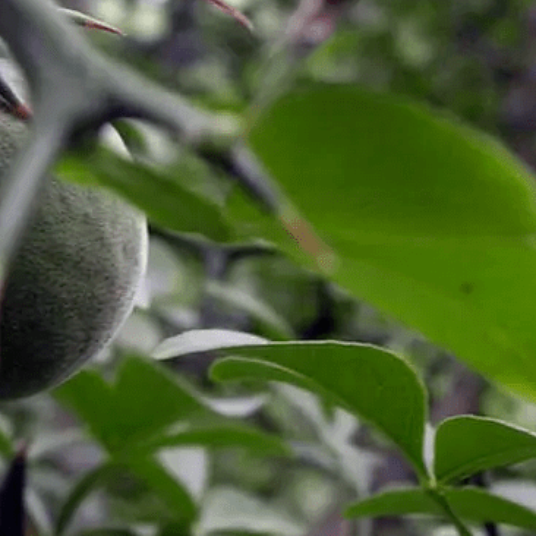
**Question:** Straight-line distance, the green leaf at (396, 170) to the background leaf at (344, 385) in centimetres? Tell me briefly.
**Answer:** Close to 10.4 centimetres.

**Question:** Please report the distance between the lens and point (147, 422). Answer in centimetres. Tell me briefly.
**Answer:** It's roughly 35.2 centimetres from the lens.

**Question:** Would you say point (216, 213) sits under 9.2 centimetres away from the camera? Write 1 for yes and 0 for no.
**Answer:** 0

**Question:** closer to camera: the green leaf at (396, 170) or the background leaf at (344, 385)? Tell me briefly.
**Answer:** The green leaf is nearer the lens.

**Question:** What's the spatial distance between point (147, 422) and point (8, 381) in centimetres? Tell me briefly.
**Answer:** It's about 10.2 centimetres.

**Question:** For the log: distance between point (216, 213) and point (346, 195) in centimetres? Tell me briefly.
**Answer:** About 1.3 centimetres apart.

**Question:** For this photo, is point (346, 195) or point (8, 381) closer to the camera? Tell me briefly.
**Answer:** Point (346, 195) is closest.

